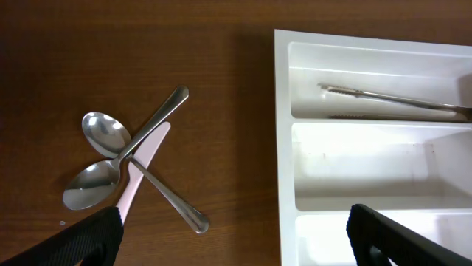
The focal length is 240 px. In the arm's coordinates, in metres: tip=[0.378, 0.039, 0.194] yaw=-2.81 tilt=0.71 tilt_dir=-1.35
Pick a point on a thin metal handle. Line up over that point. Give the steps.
Thin metal handle: pixel (197, 221)
Spot straight below the gripper: (219, 202)
Error right in the image ≈ -0.026 m
Error up in the image ≈ -0.022 m
Image right, in the arm's axes = (cos(yaw), sin(yaw)) = (cos(-2.81), sin(-2.81)) = (-0.946, -0.326)
Image up, in the arm's axes = (-sin(yaw), cos(yaw)) = (0.326, -0.946)
Move = error right · image right + error up · image up = -0.026 · (-0.946, -0.326) + (-0.022) · (0.326, -0.946) = (0.017, 0.029) m
Target = tip + move = (0.378, 0.039) + (0.017, 0.029) = (0.395, 0.068) m
Length of the move = √(0.017² + 0.029²) = 0.034 m
Lined up to begin with (within 0.02 m)? 0.034 ≥ 0.02, so no
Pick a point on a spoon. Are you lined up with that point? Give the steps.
Spoon: pixel (92, 185)
Spot straight below the gripper: (219, 202)
Error right in the image ≈ -0.143 m
Error up in the image ≈ 0.018 m
Image right, in the arm's axes = (cos(yaw), sin(yaw)) = (cos(-2.81), sin(-2.81)) = (-0.946, -0.326)
Image up, in the arm's axes = (-sin(yaw), cos(yaw)) = (0.326, -0.946)
Move = error right · image right + error up · image up = -0.143 · (-0.946, -0.326) + 0.018 · (0.326, -0.946) = (0.141, 0.030) m
Target = tip + move = (0.378, 0.039) + (0.141, 0.030) = (0.519, 0.069) m
Length of the move = √(0.141² + 0.030²) = 0.144 m
Lined up (within 0.02 m)? 0.144 ≥ 0.02, so no
